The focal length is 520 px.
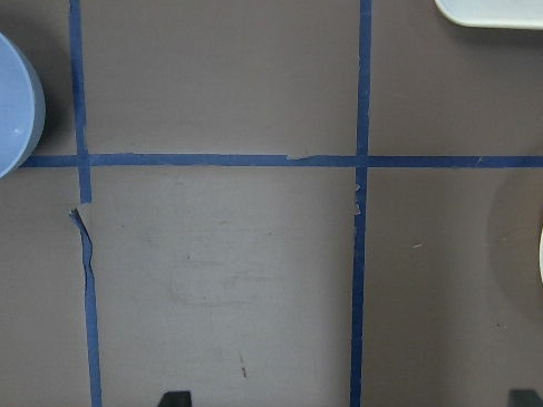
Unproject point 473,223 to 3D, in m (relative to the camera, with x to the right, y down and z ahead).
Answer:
(0.176, 0.017, 0.441)

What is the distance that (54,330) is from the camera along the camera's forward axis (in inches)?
18.95

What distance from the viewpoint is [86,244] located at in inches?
18.45

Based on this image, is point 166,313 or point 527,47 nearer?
point 527,47

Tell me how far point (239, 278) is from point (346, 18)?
0.240m

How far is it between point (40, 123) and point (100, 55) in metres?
0.075

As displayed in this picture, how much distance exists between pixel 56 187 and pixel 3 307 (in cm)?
12.2

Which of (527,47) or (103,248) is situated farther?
(103,248)

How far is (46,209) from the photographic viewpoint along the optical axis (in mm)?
467

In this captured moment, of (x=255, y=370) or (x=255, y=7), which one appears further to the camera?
(x=255, y=370)

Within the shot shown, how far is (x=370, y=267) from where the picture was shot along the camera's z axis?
45.2 centimetres

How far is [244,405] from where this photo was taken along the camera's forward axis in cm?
47.8

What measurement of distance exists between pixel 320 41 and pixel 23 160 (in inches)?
10.22

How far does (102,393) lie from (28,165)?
0.711 feet

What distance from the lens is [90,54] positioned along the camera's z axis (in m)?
0.447

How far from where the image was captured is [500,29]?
0.419 m

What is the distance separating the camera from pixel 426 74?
428 mm

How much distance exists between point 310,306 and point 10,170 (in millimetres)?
269

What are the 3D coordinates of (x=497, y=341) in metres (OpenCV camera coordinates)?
(0.204, 0.125, 0.452)

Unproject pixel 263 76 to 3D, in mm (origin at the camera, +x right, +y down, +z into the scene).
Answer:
(-6, -107, 439)

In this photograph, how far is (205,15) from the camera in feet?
1.430
